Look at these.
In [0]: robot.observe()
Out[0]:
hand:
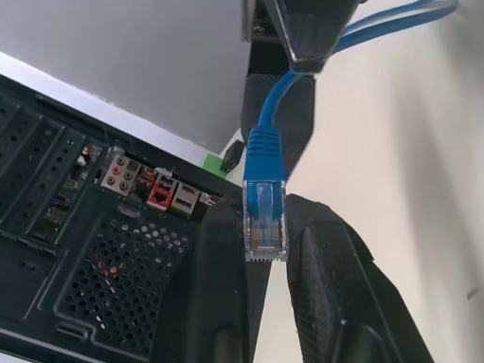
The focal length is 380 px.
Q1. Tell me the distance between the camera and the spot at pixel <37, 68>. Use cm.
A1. 81.6

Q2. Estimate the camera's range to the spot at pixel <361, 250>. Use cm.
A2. 7.2

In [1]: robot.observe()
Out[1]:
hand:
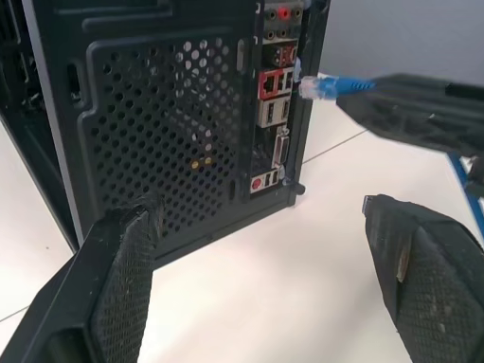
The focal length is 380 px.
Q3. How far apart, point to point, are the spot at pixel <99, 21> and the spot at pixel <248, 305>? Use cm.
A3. 19.0

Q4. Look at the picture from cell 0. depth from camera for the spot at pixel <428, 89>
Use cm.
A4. 23.2

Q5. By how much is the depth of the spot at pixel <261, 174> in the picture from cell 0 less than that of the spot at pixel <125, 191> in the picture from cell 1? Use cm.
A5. 13.6

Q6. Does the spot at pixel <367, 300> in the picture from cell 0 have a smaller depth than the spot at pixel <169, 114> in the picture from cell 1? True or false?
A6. True

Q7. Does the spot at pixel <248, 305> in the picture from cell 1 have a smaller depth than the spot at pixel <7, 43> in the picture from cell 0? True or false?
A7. True

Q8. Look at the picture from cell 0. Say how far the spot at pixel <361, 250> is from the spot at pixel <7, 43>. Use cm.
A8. 92.1

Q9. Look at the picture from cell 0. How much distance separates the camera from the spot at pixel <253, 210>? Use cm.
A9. 8.7

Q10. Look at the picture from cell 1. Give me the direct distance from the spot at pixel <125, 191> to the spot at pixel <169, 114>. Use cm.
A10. 5.4

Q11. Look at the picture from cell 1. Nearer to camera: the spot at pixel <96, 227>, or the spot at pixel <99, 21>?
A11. spot at pixel <96, 227>

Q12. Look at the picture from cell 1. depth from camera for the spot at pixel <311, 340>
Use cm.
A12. 23.1

